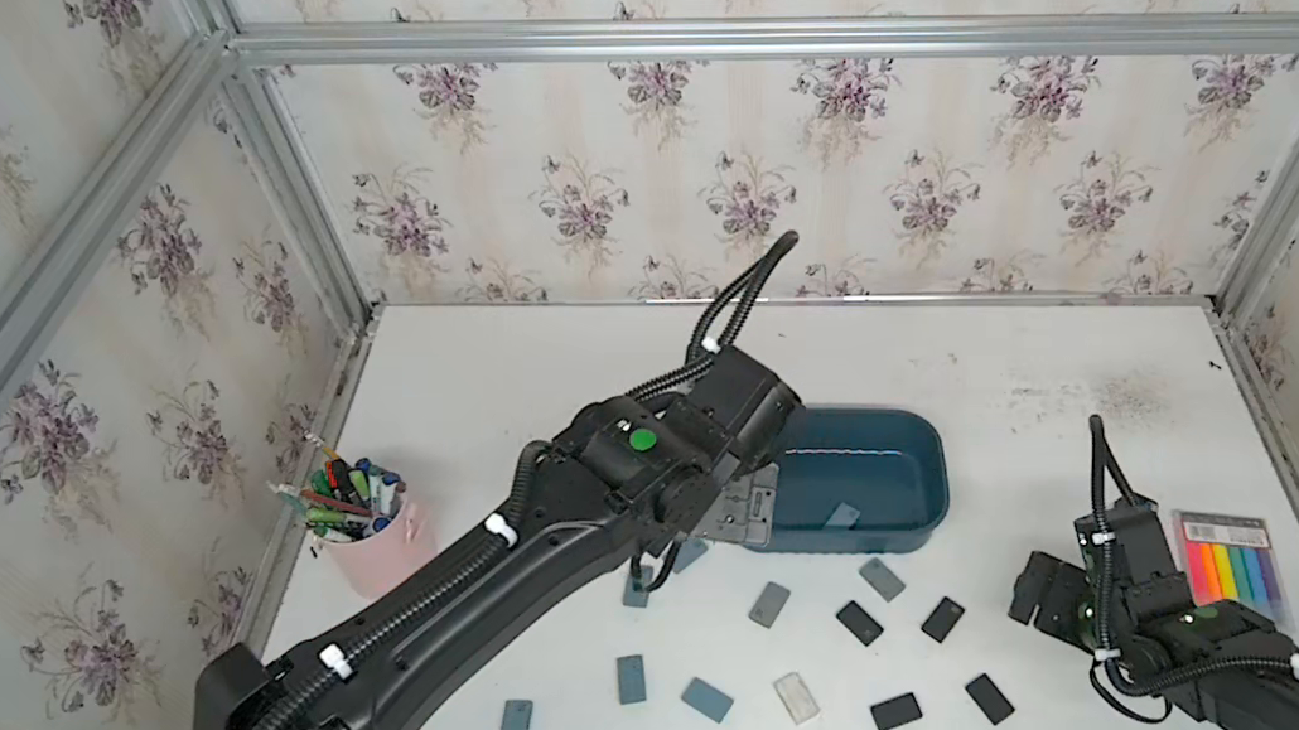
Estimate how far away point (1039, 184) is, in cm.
113.7
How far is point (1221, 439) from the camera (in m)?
1.097
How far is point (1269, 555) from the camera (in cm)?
97.6
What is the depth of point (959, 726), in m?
0.870
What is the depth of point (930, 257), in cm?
122.6
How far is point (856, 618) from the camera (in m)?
0.936
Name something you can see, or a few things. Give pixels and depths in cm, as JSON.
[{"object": "grey-blue eraser", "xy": [709, 702], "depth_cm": 88.1}, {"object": "grey eraser by box", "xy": [880, 580], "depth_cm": 96.4}, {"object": "grey eraser", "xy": [772, 598], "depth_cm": 95.0}, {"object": "white eraser", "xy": [791, 690], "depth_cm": 88.5}]
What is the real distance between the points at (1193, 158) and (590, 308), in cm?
77.9
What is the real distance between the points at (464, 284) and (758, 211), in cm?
40.5
